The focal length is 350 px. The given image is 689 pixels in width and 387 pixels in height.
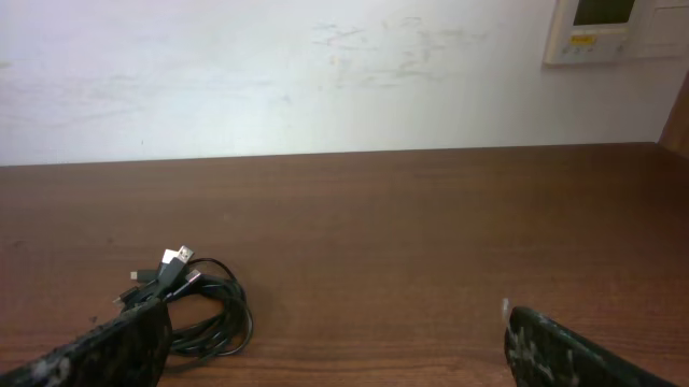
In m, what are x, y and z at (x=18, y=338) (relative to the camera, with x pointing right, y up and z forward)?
(-0.279, -0.126, 0.300)

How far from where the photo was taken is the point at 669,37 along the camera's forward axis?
54.5 centimetres

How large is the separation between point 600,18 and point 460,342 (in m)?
0.546

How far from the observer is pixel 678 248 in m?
0.370

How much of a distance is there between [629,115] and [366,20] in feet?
1.602

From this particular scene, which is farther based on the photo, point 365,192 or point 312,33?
point 312,33

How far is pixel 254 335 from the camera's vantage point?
0.293m

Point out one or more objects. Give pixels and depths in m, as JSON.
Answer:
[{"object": "light control panel", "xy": [617, 30], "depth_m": 0.536}]

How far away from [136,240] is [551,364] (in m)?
0.454

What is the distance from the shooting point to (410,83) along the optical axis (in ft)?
1.890

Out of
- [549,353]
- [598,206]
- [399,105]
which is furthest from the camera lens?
[399,105]

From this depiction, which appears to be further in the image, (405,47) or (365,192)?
(405,47)

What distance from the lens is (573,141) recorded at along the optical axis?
62.7cm

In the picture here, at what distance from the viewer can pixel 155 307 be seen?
0.088m

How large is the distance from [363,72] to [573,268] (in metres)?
0.401

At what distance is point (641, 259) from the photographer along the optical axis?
1.171 feet

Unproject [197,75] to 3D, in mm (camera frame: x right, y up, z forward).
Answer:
(-235, 191, 567)

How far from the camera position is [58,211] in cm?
48.7
